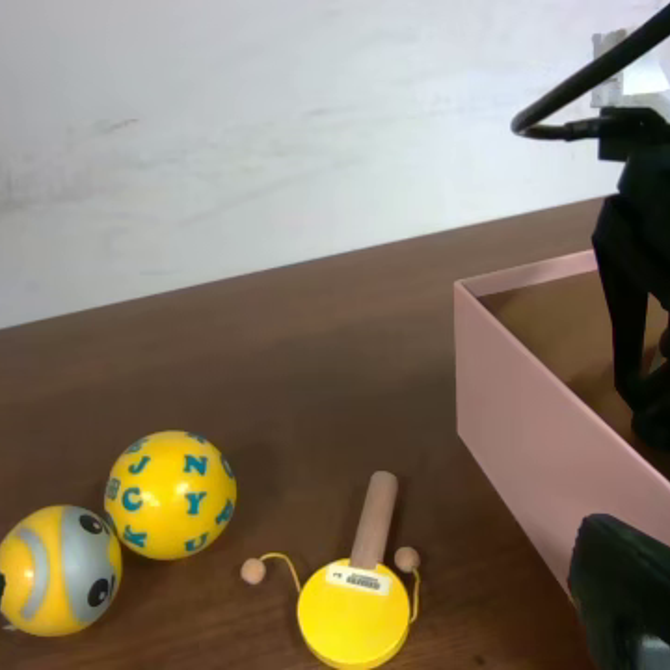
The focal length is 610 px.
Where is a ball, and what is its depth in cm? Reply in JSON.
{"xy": [170, 484], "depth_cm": 28.1}
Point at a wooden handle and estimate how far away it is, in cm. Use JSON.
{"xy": [382, 492], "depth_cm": 31.3}
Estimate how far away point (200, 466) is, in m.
0.29
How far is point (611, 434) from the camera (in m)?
0.21
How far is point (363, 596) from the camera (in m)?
0.27
